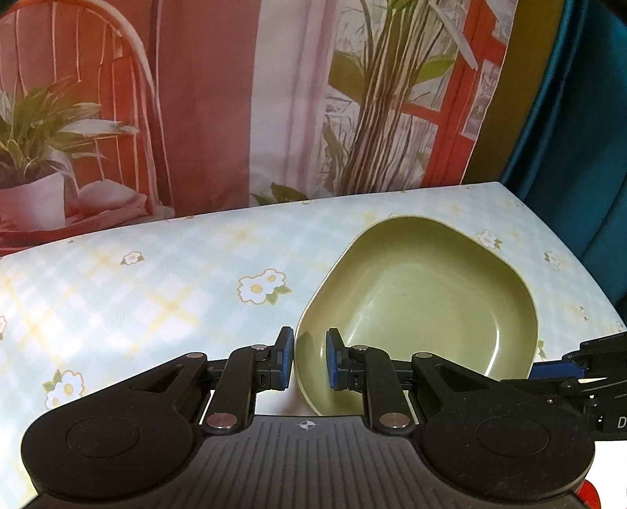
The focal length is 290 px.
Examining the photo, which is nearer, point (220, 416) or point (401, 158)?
point (220, 416)

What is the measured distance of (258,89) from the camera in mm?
286

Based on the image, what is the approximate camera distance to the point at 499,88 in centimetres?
36.1

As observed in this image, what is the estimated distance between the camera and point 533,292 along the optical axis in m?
0.275

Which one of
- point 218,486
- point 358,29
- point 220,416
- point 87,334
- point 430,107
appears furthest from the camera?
point 430,107

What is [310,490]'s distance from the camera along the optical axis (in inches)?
1.60

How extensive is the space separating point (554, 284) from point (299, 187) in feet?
1.272

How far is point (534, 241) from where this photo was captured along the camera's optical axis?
13.85 inches

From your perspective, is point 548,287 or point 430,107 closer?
point 548,287

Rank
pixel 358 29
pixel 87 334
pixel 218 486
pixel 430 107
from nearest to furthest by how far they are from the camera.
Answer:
pixel 218 486 < pixel 87 334 < pixel 358 29 < pixel 430 107

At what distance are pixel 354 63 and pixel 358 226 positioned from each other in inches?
7.84

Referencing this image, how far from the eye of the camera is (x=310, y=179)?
1.320 ft

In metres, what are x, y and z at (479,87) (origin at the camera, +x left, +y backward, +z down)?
(-0.267, -0.337, -0.271)

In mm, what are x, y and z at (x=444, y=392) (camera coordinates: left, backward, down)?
(-37, -67, 35)

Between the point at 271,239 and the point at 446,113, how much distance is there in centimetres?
32.4

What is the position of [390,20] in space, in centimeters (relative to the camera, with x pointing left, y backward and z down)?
(-9.7, -24.5, -28.4)

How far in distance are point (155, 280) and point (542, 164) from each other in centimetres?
71.4

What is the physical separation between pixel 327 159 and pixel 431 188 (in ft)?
0.561

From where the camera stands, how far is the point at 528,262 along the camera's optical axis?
0.314 m

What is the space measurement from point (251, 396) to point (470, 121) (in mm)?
495

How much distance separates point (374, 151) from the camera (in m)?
0.391

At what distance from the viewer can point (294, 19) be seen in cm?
23.0

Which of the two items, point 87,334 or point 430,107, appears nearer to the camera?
point 87,334
